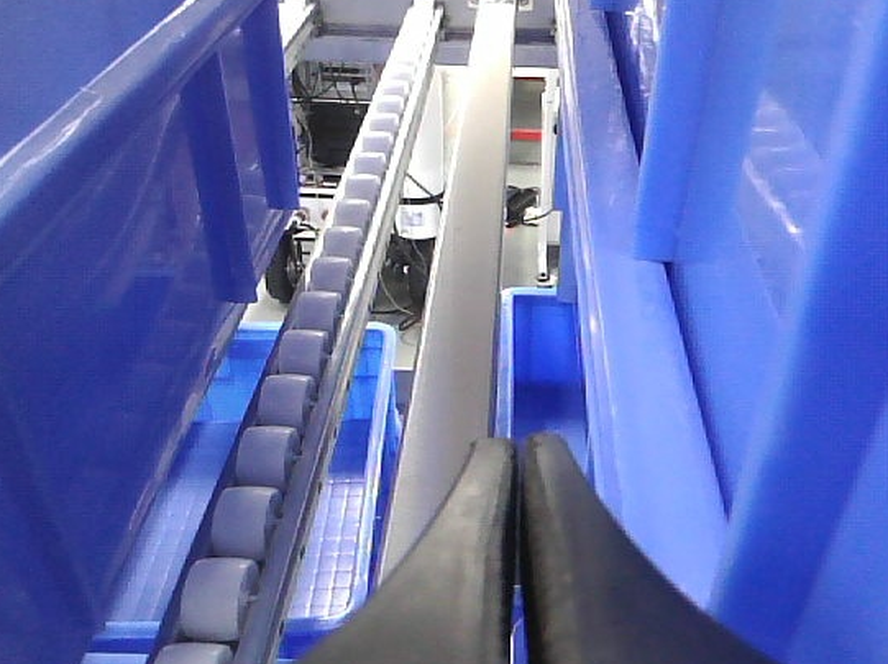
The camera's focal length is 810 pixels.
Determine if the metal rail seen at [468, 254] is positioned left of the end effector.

yes

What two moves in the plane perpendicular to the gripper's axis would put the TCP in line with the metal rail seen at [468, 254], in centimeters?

Left: 2.6cm, down: 8.9cm.

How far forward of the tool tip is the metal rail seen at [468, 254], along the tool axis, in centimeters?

Approximately 37.9cm.

